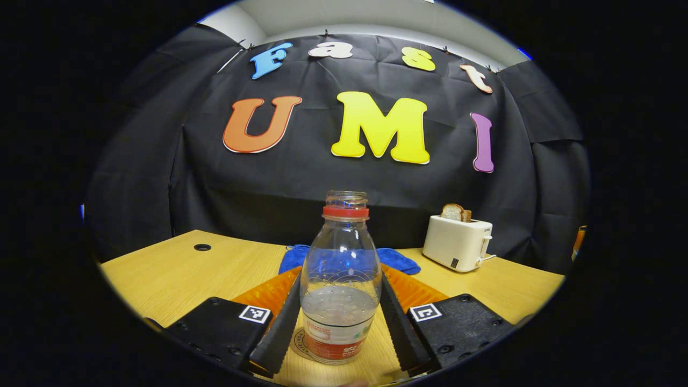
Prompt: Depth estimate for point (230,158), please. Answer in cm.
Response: 49.0 centimeters

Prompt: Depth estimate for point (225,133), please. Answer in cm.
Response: 48.9 centimeters

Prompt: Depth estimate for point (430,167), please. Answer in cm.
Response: 54.4 centimeters

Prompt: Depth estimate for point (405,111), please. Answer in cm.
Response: 52.6 centimeters

